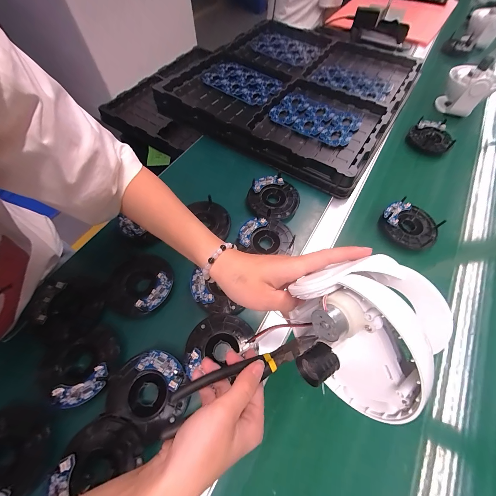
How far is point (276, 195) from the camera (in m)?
0.445
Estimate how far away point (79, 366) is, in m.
0.300
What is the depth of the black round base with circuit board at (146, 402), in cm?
30.4
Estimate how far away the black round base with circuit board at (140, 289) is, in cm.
36.6
